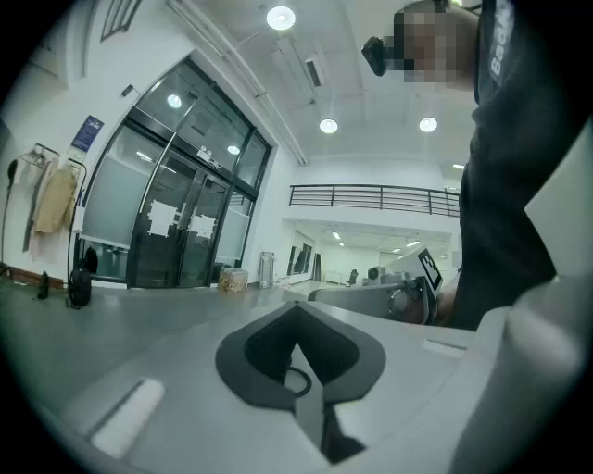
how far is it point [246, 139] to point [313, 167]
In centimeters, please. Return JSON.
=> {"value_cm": 260.4}
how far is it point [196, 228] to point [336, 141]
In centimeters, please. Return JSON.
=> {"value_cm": 487.9}
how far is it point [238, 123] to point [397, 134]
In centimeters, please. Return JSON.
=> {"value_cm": 466.3}
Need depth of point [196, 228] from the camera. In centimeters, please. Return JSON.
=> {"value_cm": 248.1}
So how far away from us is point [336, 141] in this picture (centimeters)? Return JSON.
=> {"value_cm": 417.2}
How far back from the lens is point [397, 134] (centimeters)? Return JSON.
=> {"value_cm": 318.4}
